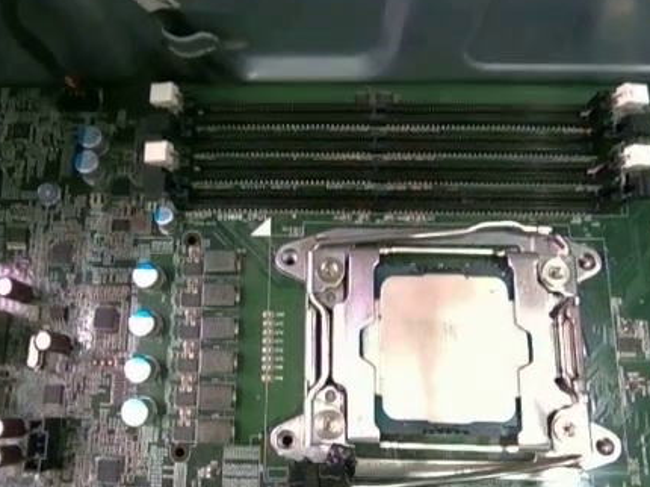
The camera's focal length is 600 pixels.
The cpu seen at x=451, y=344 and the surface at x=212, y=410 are 2.9in apart.
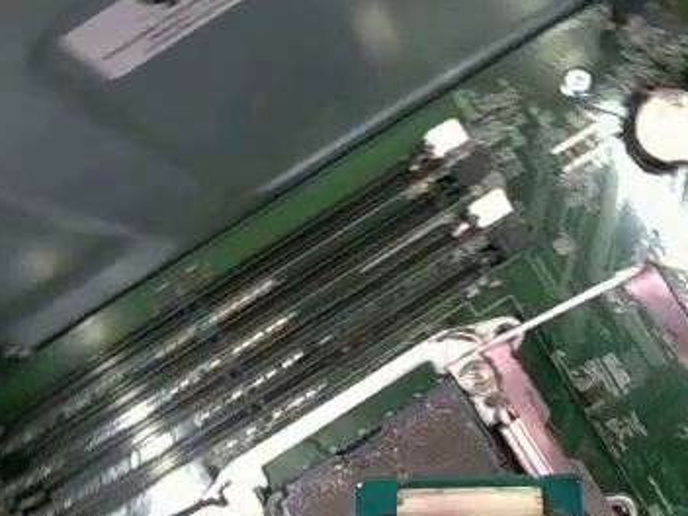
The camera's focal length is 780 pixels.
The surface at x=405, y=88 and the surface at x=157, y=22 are 4.0in apart.
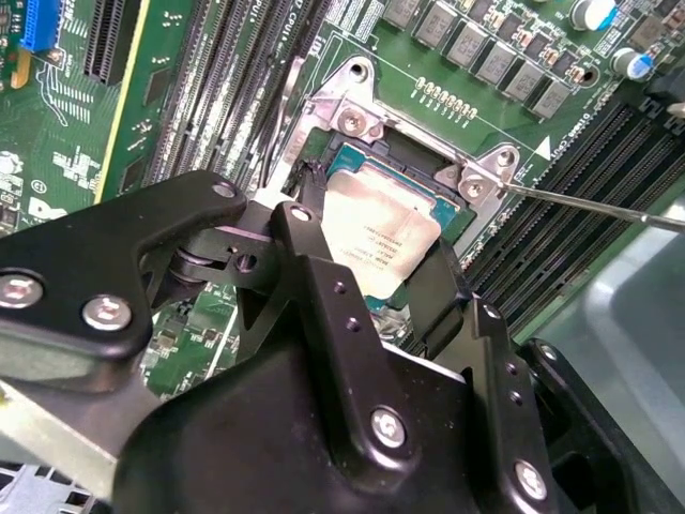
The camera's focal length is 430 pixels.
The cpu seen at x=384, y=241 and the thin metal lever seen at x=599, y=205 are 2.6in apart.
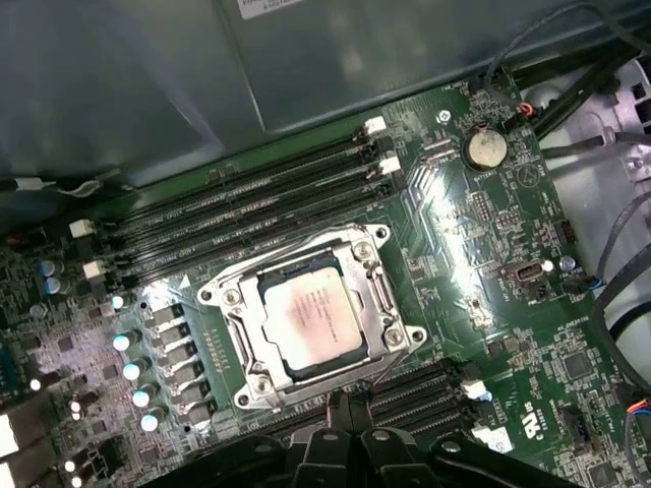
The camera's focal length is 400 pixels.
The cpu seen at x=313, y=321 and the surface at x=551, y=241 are 5.3in apart.
